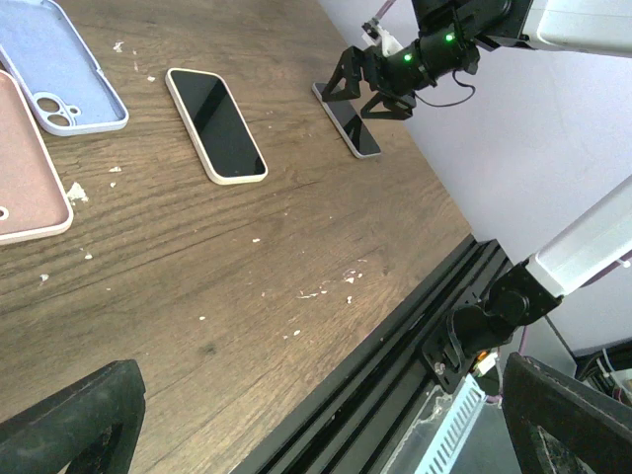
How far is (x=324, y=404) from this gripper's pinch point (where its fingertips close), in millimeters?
306

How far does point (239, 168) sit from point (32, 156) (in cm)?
18.6

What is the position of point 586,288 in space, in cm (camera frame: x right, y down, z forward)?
(49.9, 9.1, 71.7)

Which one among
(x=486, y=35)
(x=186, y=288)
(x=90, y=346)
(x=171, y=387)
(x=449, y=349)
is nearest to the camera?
(x=90, y=346)

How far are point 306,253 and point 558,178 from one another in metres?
0.519

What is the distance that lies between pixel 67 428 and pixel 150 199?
0.318 metres

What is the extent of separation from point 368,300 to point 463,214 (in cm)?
42.8

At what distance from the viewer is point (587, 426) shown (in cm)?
6.5

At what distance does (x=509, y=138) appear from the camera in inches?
28.07

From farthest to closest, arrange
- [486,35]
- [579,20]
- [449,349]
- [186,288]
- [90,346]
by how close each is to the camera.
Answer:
[449,349], [486,35], [579,20], [186,288], [90,346]

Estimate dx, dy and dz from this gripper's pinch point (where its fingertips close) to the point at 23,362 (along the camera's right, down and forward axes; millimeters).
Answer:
(-193, 45, 153)

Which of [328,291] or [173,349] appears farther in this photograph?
[328,291]

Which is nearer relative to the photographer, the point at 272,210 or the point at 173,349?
the point at 173,349

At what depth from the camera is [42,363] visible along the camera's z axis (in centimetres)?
25.4

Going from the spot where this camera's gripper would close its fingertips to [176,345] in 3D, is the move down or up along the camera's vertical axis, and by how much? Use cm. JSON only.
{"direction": "down", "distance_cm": 5.0}

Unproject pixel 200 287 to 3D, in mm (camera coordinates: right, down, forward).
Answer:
(-107, 43, 348)

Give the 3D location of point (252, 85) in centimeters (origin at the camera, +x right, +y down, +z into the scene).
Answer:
(-9.3, -21.3, 52.9)

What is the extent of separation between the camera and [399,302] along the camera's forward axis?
512 mm

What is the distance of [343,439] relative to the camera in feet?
1.205

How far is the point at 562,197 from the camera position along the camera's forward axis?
0.695 metres

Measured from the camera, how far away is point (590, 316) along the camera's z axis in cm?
72.8

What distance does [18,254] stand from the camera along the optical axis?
0.895ft

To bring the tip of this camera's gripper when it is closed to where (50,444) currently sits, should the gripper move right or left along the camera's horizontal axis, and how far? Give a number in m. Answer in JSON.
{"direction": "left", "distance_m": 0.046}

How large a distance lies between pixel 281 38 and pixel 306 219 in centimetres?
35.1

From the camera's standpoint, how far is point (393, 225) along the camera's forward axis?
0.584m

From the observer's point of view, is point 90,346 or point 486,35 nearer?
point 90,346

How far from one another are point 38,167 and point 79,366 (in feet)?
0.534
